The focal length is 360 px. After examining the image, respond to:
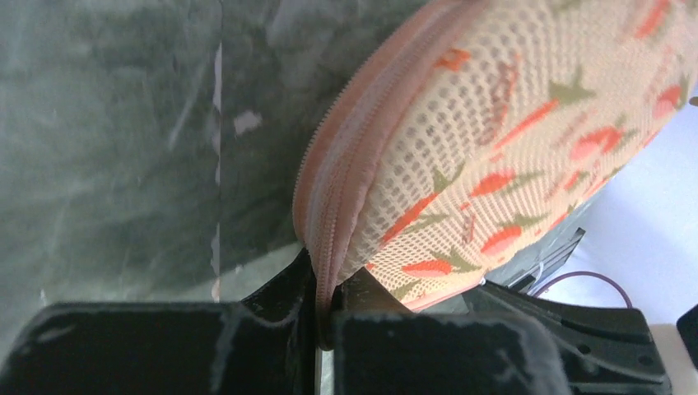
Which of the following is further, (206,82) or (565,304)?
(565,304)

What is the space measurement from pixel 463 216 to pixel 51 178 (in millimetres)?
145

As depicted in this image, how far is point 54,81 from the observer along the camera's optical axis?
0.074 metres

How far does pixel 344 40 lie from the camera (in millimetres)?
113

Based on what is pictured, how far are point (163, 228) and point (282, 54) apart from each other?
0.064 metres

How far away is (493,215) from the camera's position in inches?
6.82

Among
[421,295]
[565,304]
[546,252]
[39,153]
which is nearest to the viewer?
[39,153]

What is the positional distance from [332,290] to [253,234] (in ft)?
0.171

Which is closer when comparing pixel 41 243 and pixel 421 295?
pixel 41 243

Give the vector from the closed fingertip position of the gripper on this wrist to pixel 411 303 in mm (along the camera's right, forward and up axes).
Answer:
(41, 43, -39)

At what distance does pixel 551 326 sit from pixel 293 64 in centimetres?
23.2

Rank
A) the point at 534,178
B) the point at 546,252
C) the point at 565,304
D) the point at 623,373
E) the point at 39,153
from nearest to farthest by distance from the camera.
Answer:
the point at 39,153, the point at 534,178, the point at 623,373, the point at 565,304, the point at 546,252

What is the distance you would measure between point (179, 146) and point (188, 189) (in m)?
0.015

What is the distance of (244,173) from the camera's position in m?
0.117

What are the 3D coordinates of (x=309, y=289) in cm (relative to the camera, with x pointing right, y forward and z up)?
(-1.0, 9.2, -2.3)

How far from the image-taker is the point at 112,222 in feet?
0.323

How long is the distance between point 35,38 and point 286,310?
73 millimetres

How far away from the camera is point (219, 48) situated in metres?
0.091

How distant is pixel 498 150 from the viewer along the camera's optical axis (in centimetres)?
13.9

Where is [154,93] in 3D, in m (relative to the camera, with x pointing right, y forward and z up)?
(-0.048, 0.088, 0.026)

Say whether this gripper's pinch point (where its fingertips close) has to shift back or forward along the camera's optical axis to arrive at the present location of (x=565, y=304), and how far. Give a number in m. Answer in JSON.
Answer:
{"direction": "forward", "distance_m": 0.099}

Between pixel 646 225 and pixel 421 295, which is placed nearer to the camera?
pixel 421 295

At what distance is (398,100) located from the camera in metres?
0.089

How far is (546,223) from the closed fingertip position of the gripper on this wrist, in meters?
0.134

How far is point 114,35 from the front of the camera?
0.077 metres

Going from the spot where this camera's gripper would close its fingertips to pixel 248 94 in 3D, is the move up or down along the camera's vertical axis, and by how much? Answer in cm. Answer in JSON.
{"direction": "up", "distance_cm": 4.8}

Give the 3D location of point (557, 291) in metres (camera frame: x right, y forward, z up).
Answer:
(0.401, 0.674, -0.176)
